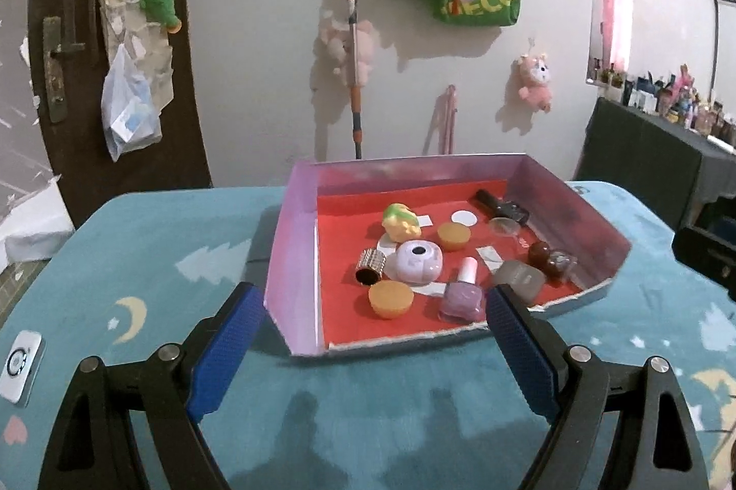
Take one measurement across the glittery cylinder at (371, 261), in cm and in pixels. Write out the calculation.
Real size ≈ 3.7 cm
Edge pixels: (365, 285), (375, 247)
Size in the image = √((375 - 365)² + (285 - 247)²) = 39 px
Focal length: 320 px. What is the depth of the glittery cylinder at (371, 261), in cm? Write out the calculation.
Depth = focal length × real size / size in the image = 320 × 3.7 / 39 = 30.4 cm
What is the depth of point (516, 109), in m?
1.226
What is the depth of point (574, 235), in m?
0.305
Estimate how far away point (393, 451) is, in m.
0.155
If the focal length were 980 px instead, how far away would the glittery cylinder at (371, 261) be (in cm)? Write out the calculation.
Depth = focal length × real size / size in the image = 980 × 3.7 / 39 = 93.0 cm
